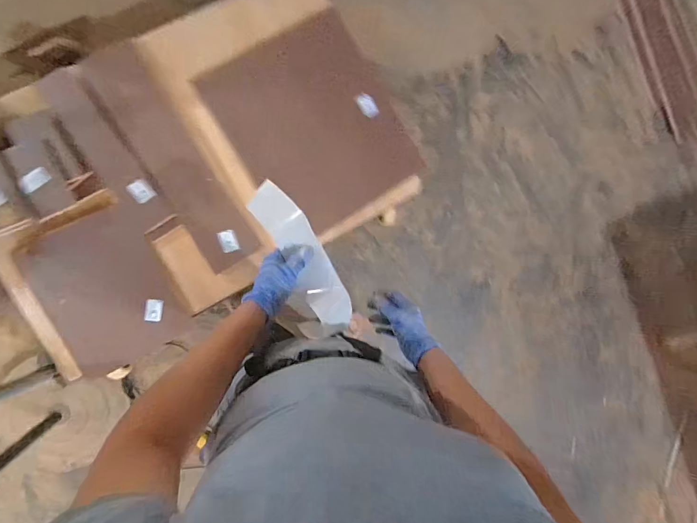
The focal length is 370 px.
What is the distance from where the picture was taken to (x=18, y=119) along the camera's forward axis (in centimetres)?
90.2

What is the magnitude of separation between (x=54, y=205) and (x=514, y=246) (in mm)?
1480

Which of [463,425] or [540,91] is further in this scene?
[540,91]

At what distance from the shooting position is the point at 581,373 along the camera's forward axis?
4.608 ft

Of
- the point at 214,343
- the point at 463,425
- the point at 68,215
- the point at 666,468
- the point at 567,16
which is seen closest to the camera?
the point at 214,343

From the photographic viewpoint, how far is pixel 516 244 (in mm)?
1430

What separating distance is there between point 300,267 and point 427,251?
0.929 m

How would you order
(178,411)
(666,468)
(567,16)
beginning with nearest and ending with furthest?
(178,411) → (666,468) → (567,16)

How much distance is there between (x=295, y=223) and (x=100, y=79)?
2.796 ft

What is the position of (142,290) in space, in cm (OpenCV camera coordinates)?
(-60.1, 8.6, 105.3)

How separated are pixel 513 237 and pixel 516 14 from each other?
0.922 meters

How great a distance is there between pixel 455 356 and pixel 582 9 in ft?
4.714

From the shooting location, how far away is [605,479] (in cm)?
142.3

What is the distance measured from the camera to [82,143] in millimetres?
951

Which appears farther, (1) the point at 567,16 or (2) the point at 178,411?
(1) the point at 567,16

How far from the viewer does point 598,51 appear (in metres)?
1.541

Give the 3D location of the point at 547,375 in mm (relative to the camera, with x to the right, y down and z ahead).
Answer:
(772, 446, 1436)

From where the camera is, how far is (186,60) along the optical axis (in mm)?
1041

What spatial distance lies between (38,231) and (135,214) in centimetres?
23.2

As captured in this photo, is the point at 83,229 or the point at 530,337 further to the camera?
the point at 530,337

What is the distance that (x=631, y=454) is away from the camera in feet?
4.479

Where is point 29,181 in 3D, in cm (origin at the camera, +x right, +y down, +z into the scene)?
(-79.5, -20.0, 90.3)

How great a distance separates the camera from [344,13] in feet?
5.074
